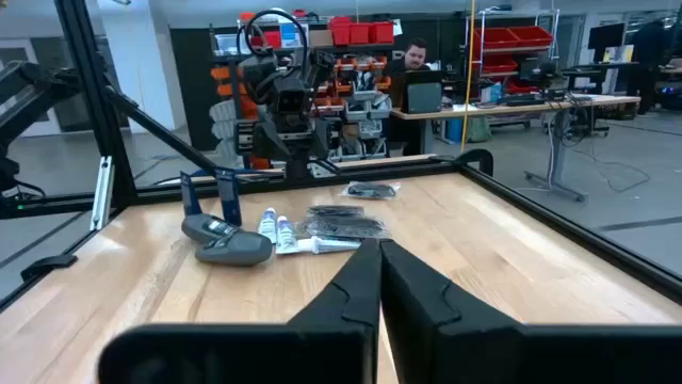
- the spot at pixel (x=506, y=196) observed depth: 0.6 meters
- depth at the spot at pixel (x=14, y=207): 0.7 meters
- sensor-to-spot at pixel (x=335, y=28) distance: 2.2 meters
- the spot at pixel (x=661, y=145) depth value: 4.0 meters
